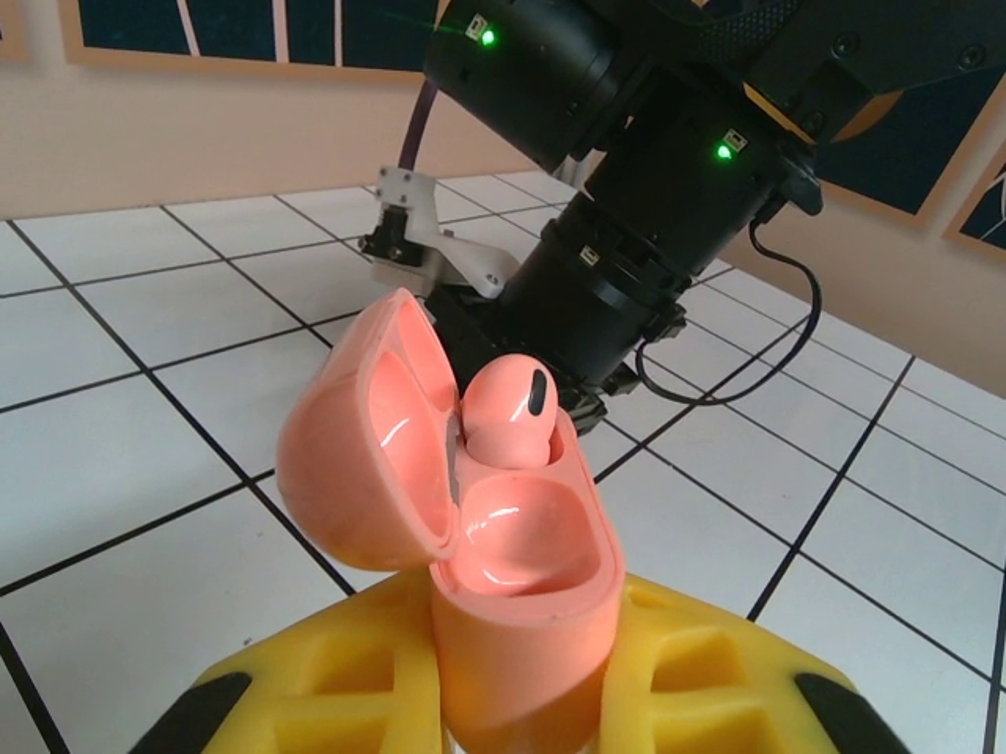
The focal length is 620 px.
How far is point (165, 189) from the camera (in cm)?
48.6
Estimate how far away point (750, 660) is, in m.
0.06
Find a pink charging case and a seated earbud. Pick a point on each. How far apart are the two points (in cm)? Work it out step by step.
Pink charging case: pixel (519, 605), depth ≈ 6.1 cm
Seated earbud: pixel (506, 410), depth ≈ 8.9 cm
Gap in the image plane ≈ 1.8 cm
Depth gap = 8.9 − 6.1 = 2.8 cm
Total distance = √(gap in the image plane² + depth gap²) = √(1.8² + 2.8²) = 3.3 cm
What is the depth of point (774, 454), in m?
0.41
